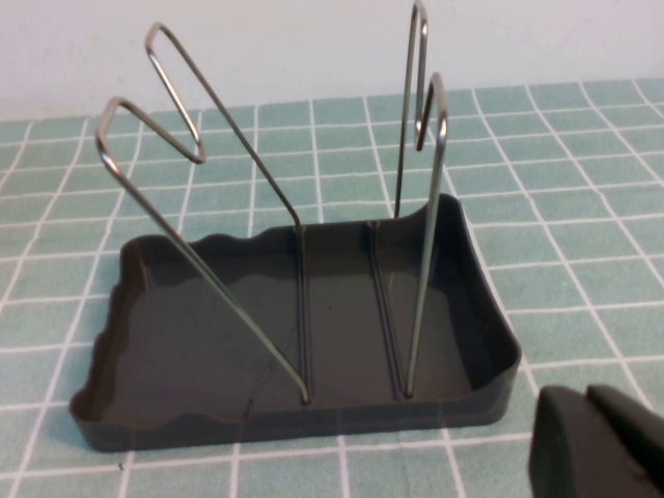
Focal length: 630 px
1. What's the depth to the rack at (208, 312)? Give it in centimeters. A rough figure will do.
Roughly 38 cm.
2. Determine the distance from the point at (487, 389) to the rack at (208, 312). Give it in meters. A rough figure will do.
0.17 m
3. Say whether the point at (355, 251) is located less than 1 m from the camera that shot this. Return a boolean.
true
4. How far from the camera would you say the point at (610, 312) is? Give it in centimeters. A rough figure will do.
I'd say 39 cm.
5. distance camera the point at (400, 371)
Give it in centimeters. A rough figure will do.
Around 35 cm.
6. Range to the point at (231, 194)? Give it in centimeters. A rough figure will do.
Around 49 cm.
